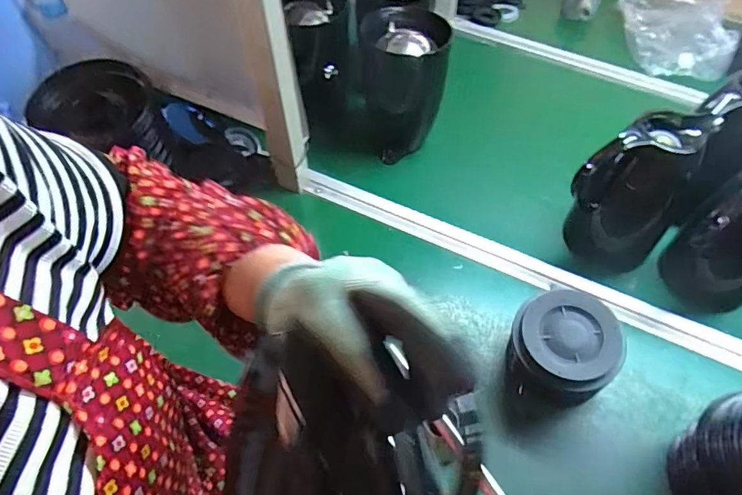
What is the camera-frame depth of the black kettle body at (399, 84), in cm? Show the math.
Edges: (387, 6), (394, 164)
True size across the view ≈ 24.5 cm
Size in the image = √((394 - 387)² + (164 - 6)²) = 158 px
Focal length ≈ 480 px
Distance from the camera = focal length × true size / size in the image = 480 × 24.5 / 158 = 74.4 cm
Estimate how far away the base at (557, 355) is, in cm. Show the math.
Edges: (505, 348), (625, 348)
True size across the view ≈ 14.0 cm
Size in the image = 625 - 505 = 120 px
Distance from the camera = focal length × true size / size in the image = 480 × 14.0 / 120 = 56.0 cm
